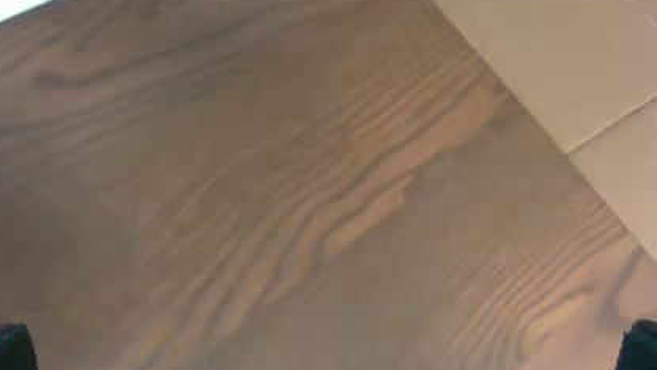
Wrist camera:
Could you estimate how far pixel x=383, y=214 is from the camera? 47.6 centimetres
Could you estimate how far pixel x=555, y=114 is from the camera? 51.4 centimetres
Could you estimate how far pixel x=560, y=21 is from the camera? 45.2 centimetres
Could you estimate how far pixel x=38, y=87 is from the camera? 45.7 centimetres
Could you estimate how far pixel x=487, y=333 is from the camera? 45.8 centimetres
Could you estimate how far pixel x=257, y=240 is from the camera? 44.8 centimetres
